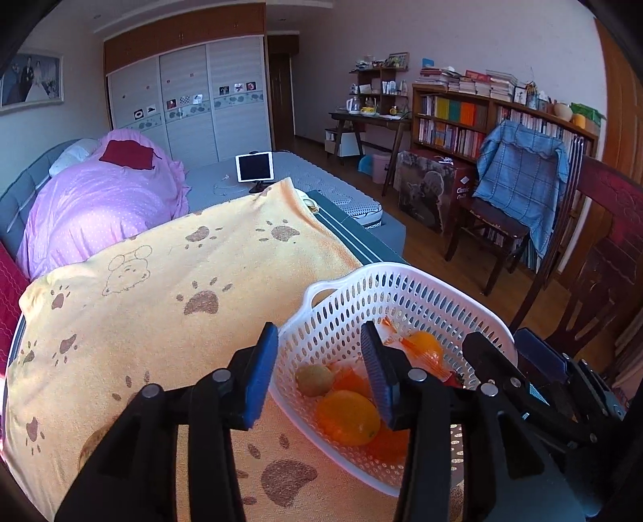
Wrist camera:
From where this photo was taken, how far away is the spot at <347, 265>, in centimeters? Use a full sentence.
In camera coordinates, the spot at <347, 265> has a depth of 32.6 centimetres.

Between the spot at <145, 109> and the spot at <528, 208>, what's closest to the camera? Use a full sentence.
Comparing how far the spot at <145, 109> and the spot at <528, 208> are from the camera, the nearer is the spot at <528, 208>.

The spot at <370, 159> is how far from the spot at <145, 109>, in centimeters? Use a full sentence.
Taking depth into account, the spot at <145, 109> and the spot at <370, 159> are 315.9 centimetres apart.

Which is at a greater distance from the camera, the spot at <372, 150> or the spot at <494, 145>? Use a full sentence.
Between the spot at <372, 150> and the spot at <494, 145>, the greater distance from the camera belongs to the spot at <372, 150>.

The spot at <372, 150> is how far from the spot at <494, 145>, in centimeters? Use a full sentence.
As the crow flies, the spot at <494, 145> to the spot at <372, 150> is 192.4 centimetres.

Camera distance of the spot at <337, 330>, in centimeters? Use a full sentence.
The spot at <337, 330> appears at a camera distance of 21.7 centimetres.

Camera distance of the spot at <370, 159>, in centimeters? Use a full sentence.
The spot at <370, 159> sits 266.5 centimetres from the camera.

